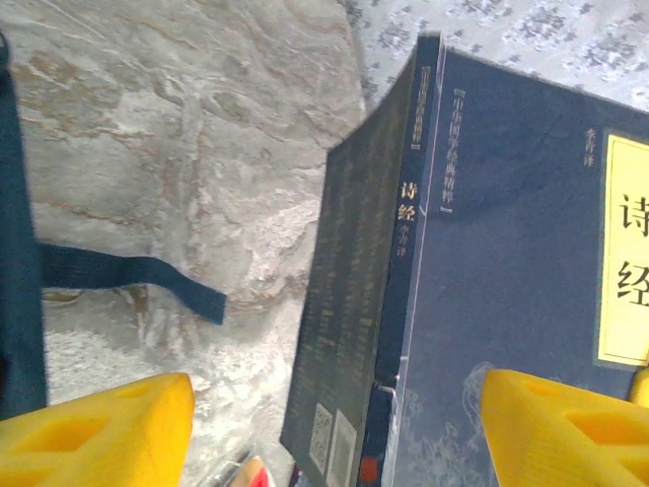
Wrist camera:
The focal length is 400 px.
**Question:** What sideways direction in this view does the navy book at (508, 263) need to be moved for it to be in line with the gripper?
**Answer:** Left.

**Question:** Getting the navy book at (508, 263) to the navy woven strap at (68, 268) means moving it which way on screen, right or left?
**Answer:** Left.

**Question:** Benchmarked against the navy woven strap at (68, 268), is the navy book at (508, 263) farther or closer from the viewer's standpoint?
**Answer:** Closer.

